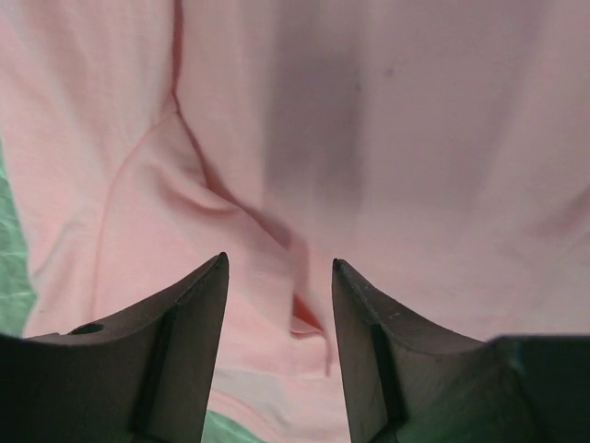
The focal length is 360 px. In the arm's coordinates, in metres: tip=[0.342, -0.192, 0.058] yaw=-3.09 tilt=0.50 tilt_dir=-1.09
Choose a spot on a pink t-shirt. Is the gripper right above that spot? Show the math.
Pink t-shirt: pixel (404, 138)
Going straight down, the gripper lands at: (302, 221)
Gap right in the image ≈ 0.045 m
Gap up in the image ≈ 0.046 m
Image right, in the arm's axes = (cos(yaw), sin(yaw)) = (cos(-3.09), sin(-3.09)) = (-0.999, -0.052)
Image up, in the arm's axes = (-sin(yaw), cos(yaw)) = (0.052, -0.999)
Move = gap right × image right + gap up × image up = 0.045 × (-0.999, -0.052) + 0.046 × (0.052, -0.999) = (-0.043, -0.048) m
Goal = tip + move = (0.342, -0.192) + (-0.043, -0.048) = (0.299, -0.240) m
Length of the move = √((-0.043)² + (-0.048)²) = 0.064 m
Lined up (within 0.02 m)? 0.064 ≥ 0.02, so no
